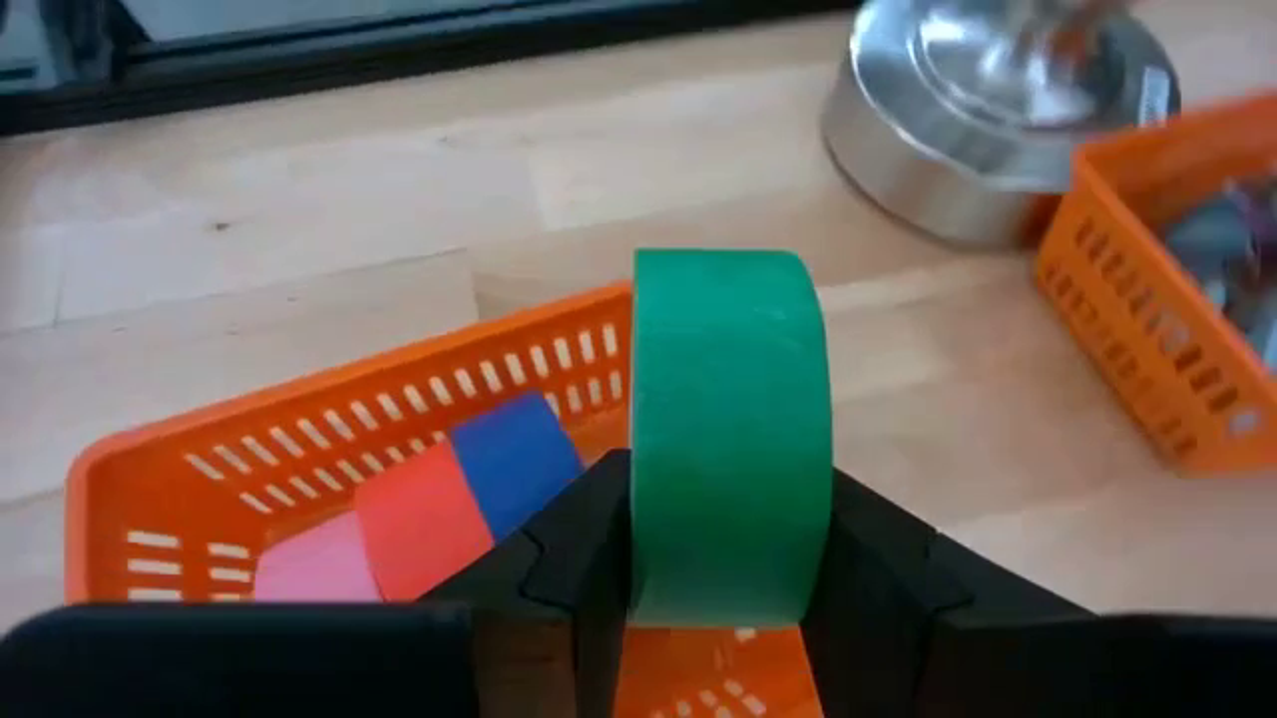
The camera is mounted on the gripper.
Okay, and how long is the green tape roll? I need it in m. Round it. Just the number.
Answer:
0.05
Camera distance of the green tape roll? I need it in m. Round it. Just the number.
Answer:
0.08
